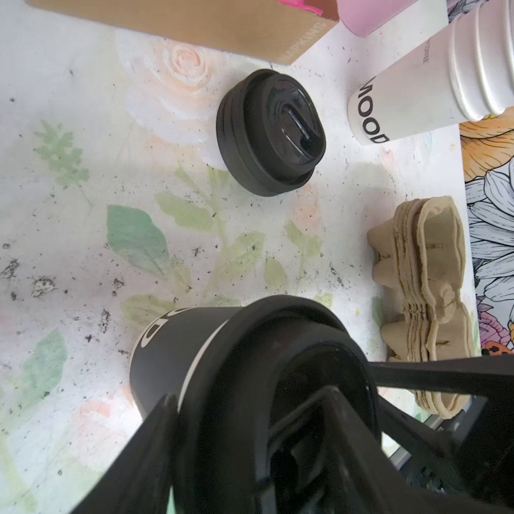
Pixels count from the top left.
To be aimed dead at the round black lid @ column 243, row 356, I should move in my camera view up.
